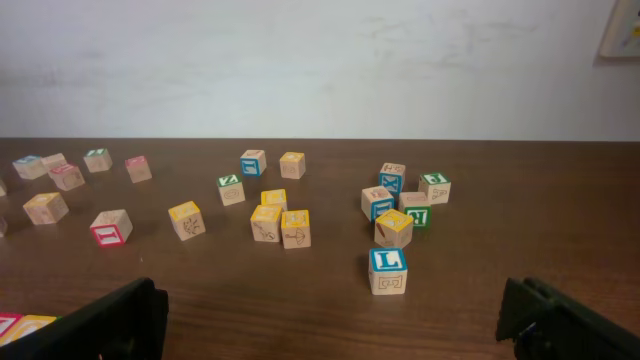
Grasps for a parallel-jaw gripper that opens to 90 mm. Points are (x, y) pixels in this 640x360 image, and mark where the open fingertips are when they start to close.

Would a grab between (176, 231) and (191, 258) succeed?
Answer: No

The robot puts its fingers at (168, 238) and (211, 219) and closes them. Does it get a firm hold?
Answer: Yes

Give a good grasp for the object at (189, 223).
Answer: [[166, 234], [209, 217]]

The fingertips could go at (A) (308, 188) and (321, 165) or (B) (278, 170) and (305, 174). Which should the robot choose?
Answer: B

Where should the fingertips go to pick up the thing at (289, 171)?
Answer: [[274, 175], [309, 164]]

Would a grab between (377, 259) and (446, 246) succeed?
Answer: No

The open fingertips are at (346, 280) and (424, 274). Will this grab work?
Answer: Yes

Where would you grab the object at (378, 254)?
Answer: [[358, 278], [413, 276]]

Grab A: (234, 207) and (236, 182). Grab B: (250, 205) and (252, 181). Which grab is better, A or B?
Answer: A

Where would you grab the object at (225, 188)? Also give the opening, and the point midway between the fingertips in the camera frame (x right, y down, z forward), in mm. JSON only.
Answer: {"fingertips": [[212, 187], [251, 203]], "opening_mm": 80, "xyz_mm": [-121, 23, 458]}

